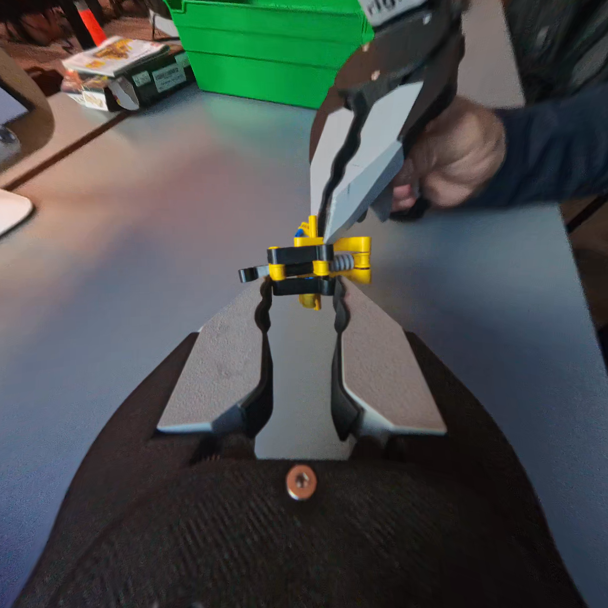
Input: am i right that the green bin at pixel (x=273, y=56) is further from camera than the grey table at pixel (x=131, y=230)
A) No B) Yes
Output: B
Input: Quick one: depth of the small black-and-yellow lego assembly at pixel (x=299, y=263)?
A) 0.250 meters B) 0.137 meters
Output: B
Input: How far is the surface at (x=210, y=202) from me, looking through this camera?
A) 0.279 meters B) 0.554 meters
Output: A
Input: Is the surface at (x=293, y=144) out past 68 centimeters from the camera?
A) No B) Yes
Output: A
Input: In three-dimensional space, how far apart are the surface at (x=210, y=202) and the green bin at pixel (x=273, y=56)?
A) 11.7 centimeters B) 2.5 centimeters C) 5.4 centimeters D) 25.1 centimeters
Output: D
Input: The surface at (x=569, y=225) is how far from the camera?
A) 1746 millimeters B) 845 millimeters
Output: B
